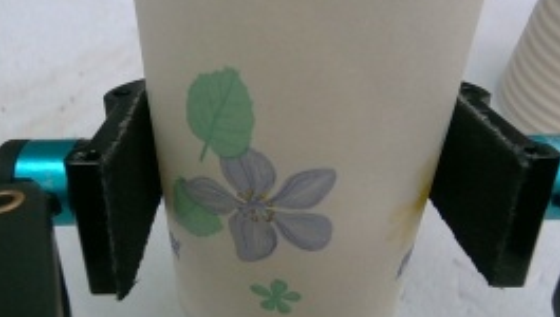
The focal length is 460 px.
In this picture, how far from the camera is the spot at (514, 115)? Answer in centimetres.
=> 20.1 centimetres
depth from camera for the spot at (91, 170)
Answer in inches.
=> 2.8 inches
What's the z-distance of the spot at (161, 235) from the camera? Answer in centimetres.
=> 15.7 centimetres
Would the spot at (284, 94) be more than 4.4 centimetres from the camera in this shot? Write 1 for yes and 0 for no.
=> 1
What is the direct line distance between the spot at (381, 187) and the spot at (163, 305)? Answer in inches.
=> 3.6 inches
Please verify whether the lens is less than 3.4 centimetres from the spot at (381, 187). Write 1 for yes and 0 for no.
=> 0
